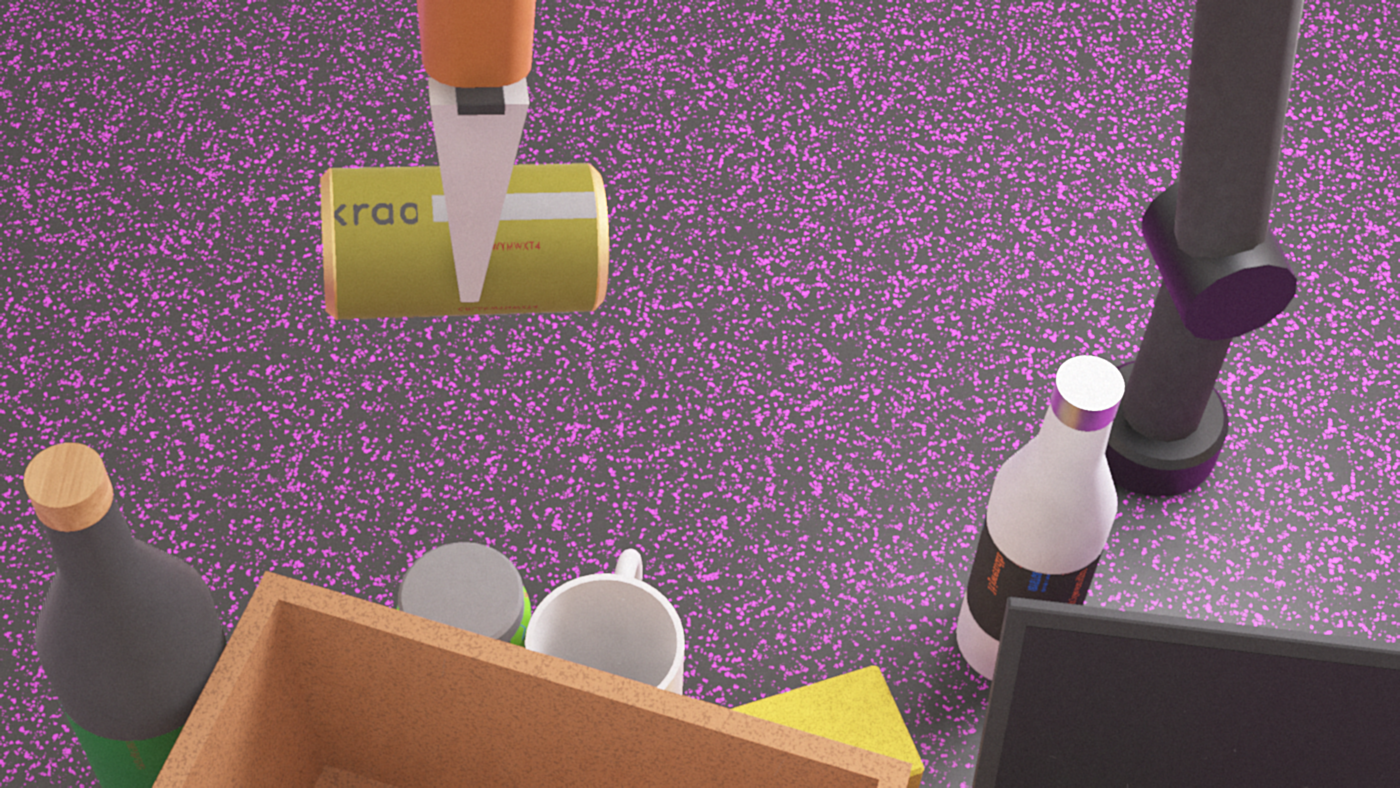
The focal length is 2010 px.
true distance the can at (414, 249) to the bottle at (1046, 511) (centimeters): 32.2
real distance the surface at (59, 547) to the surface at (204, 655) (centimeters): 9.6
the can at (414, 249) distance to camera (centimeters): 85.3
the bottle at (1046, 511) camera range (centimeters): 94.7
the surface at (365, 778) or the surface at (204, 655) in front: surface at (204, 655)
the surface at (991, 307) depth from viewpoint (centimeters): 122.1
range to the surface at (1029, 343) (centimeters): 120.6
